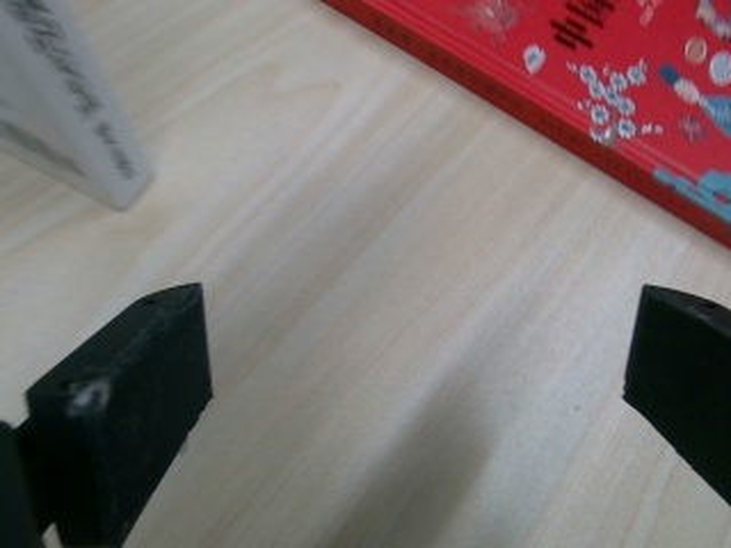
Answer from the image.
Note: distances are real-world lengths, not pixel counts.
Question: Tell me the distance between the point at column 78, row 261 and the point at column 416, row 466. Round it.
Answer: approx. 0.11 m

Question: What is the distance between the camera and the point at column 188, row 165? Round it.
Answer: approx. 0.16 m

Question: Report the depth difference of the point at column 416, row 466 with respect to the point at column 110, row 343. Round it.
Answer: approx. 0.06 m

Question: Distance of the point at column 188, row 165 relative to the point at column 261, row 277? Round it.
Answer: approx. 0.04 m

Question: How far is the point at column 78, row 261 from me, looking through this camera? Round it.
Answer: approx. 0.14 m

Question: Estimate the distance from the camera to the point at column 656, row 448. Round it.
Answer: approx. 0.14 m

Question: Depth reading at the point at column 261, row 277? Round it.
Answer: approx. 0.14 m

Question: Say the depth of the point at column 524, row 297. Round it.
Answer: approx. 0.15 m

